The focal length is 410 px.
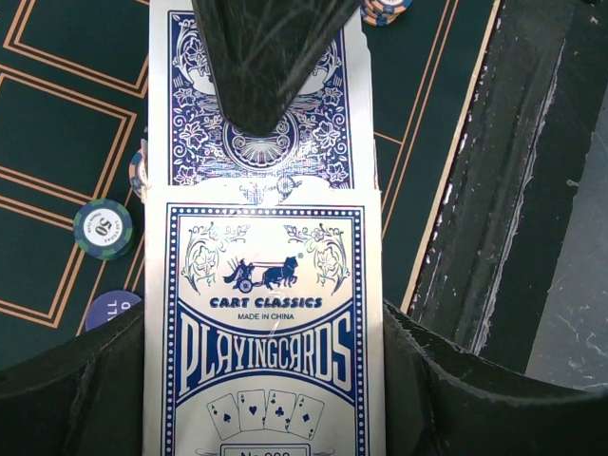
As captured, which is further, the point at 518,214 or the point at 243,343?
the point at 518,214

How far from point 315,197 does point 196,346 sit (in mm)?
50

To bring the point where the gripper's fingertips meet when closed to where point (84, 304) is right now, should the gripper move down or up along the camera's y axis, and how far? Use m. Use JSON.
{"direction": "down", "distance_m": 0.031}

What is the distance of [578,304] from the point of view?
352mm

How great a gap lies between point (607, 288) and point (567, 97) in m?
0.169

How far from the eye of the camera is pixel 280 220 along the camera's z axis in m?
0.110

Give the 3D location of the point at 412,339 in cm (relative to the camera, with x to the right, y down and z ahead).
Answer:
(2.5, 2.6, 9.6)

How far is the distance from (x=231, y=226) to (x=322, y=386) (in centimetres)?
4.8

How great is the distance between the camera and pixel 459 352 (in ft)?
0.298

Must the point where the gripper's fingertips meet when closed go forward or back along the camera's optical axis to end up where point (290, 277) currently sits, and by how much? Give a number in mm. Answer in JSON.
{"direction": "back", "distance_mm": 40}

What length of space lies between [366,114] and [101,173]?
0.250 metres

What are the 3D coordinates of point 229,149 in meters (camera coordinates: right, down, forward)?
(-0.021, -0.021, 0.112)

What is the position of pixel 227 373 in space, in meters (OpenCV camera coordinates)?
(-0.019, 0.037, 0.102)

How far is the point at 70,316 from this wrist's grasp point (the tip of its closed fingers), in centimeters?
21.8

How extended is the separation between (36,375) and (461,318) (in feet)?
1.061

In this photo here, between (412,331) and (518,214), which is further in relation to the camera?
(518,214)

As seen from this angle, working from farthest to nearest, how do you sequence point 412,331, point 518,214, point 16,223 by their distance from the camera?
1. point 518,214
2. point 16,223
3. point 412,331

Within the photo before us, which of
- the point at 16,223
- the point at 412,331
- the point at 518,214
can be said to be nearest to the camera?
the point at 412,331

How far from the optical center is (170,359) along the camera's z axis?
0.102m

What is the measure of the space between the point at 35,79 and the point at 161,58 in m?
0.252

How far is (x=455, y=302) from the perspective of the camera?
13.33 inches

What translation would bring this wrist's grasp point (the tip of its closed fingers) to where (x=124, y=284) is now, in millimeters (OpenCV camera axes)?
(-121, 17, 151)

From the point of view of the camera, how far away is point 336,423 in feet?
0.337

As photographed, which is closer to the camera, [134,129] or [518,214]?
[134,129]

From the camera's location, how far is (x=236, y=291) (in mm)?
106

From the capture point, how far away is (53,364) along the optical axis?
0.260ft

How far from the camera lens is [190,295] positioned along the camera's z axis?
0.105m
